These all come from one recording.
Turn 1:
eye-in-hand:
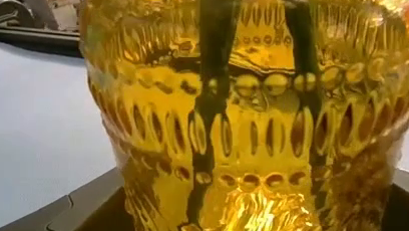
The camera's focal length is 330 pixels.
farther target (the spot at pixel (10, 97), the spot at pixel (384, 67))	The spot at pixel (10, 97).
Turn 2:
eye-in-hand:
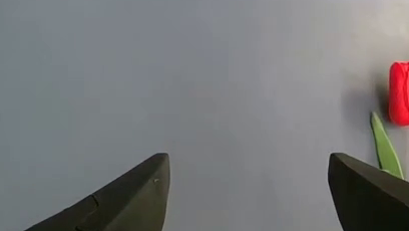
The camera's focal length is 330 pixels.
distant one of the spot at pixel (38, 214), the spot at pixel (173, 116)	The spot at pixel (173, 116).
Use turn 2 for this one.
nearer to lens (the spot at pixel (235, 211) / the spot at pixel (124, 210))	The spot at pixel (124, 210).
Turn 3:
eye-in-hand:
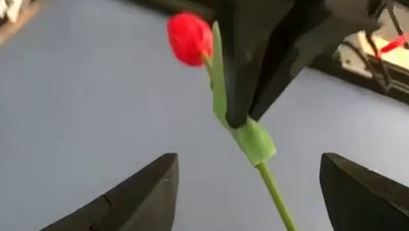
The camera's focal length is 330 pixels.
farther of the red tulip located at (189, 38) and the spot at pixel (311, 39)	The red tulip located at (189, 38).
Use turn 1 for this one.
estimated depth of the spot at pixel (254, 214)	65 millimetres.
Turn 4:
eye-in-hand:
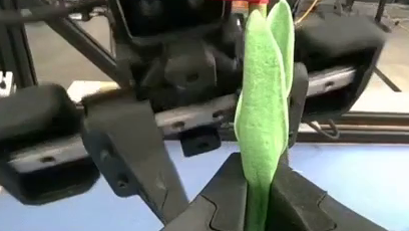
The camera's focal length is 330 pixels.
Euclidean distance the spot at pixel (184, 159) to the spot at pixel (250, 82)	395 millimetres.
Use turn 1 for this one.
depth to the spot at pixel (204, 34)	55 millimetres.
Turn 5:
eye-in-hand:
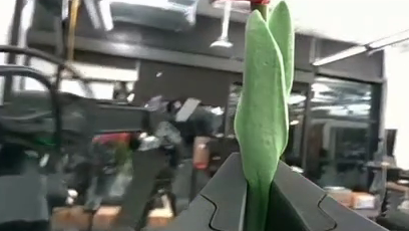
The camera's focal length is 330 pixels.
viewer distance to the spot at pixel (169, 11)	4042 millimetres.
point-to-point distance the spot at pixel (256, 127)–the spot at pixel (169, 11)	4179 millimetres.
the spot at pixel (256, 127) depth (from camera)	87 millimetres.
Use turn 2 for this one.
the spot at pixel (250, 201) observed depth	181 millimetres.
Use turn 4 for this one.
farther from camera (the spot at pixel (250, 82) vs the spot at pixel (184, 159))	The spot at pixel (184, 159).
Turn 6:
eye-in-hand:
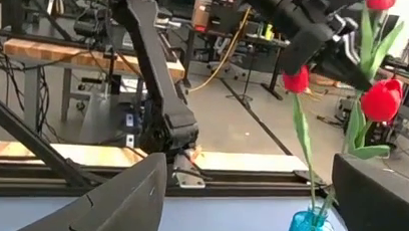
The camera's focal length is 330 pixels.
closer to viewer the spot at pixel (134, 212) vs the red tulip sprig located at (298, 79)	The spot at pixel (134, 212).
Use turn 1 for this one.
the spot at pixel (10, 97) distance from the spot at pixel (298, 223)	252 millimetres.
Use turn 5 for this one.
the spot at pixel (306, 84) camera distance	4926 millimetres.
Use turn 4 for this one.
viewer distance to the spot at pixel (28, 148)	150 millimetres.
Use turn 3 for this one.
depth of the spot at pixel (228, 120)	171 millimetres.
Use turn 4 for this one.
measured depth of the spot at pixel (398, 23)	3945 millimetres.
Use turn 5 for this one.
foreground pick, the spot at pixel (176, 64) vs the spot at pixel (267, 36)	The spot at pixel (267, 36).
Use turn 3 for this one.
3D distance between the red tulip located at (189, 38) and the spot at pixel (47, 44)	239 millimetres.
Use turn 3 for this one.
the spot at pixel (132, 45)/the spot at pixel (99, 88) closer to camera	The spot at pixel (99, 88).
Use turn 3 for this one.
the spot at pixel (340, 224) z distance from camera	93 millimetres.
